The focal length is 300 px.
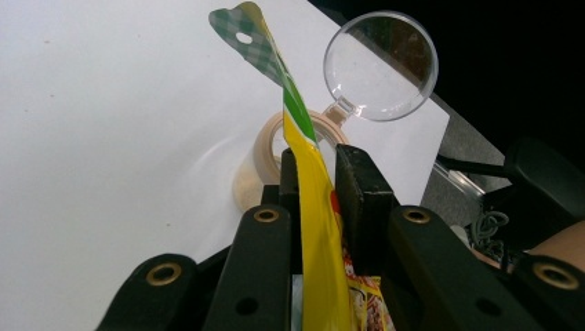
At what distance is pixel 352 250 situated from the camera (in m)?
0.08

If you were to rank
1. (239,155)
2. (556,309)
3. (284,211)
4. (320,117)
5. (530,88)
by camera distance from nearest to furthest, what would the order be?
(556,309) < (284,211) < (320,117) < (239,155) < (530,88)

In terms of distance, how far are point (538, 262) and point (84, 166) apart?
29.7 centimetres

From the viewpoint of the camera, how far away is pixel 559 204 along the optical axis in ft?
1.14

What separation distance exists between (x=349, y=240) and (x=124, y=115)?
0.27 m

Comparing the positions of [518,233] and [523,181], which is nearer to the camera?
[523,181]

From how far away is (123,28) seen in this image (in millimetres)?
316

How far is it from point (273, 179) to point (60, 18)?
0.28 m

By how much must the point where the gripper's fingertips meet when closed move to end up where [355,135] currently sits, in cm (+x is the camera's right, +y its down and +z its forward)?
(6.9, -4.0, 26.8)

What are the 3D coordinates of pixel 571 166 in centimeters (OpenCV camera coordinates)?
(36.2, 0.0, 38.6)

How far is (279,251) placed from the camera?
6.2 cm

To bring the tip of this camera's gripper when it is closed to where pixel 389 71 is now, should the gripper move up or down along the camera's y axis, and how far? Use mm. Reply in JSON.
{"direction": "up", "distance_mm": 71}

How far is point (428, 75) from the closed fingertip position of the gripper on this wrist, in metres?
0.14

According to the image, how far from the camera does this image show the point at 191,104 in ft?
1.02

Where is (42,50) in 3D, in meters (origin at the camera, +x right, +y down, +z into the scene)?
(-0.232, -0.107, 0.275)

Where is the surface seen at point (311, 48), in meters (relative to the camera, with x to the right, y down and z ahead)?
(0.025, -0.161, 0.412)

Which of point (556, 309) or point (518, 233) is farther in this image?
point (518, 233)

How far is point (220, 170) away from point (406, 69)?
0.19m

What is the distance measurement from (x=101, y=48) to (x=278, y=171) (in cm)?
23.3

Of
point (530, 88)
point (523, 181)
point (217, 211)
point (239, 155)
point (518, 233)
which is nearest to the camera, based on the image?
point (217, 211)

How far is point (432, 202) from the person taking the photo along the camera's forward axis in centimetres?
135.5

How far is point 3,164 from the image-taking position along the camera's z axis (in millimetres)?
231

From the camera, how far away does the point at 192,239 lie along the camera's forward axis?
0.862 ft

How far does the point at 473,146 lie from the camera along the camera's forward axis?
60.30 inches

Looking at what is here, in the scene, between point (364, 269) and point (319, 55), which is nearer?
point (364, 269)

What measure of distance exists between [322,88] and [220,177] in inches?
7.27

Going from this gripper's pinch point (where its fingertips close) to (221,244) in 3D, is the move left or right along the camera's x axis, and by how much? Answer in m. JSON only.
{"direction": "left", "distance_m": 0.074}
